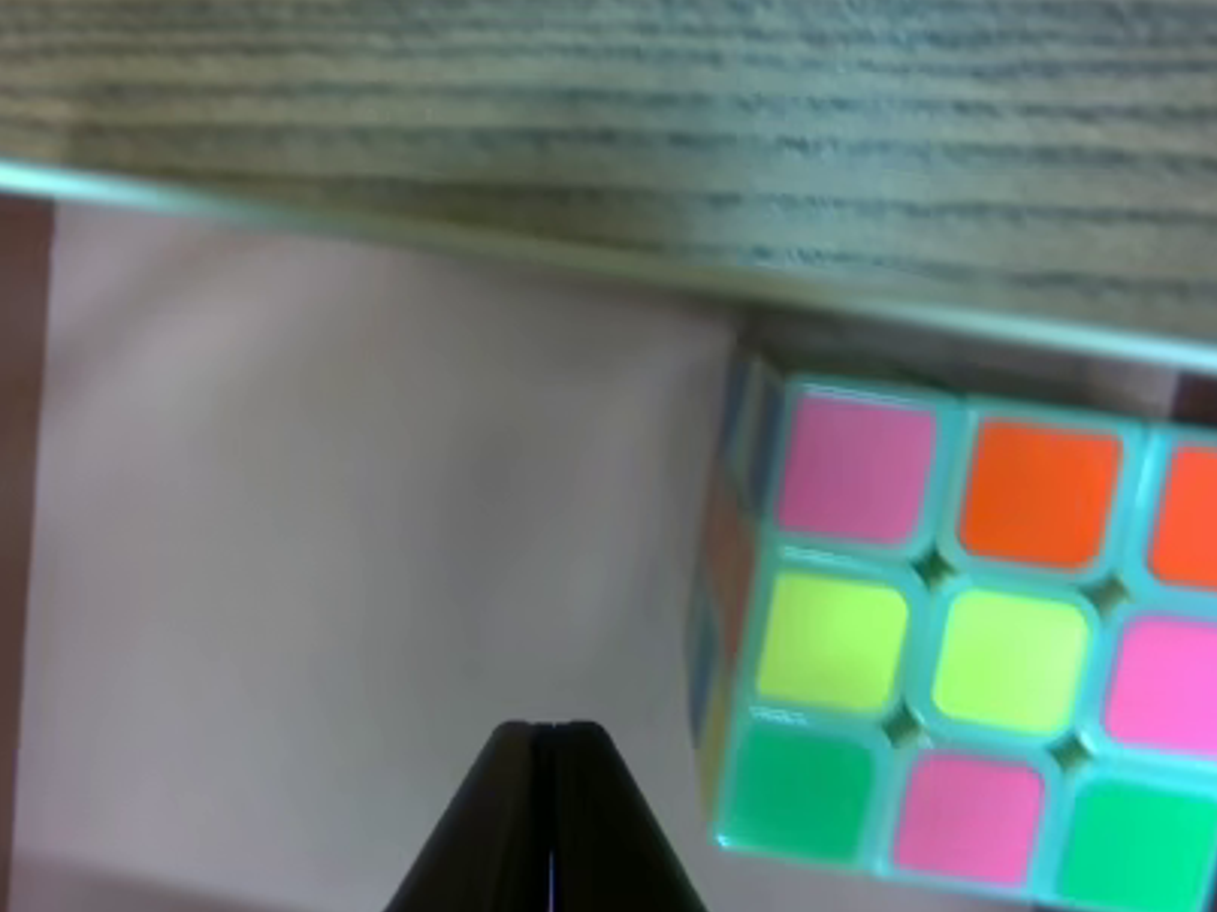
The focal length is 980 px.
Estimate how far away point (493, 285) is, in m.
0.161
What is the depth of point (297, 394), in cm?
16.7
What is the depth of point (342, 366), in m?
0.165
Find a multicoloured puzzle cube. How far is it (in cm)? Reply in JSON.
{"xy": [998, 572], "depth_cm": 10.4}
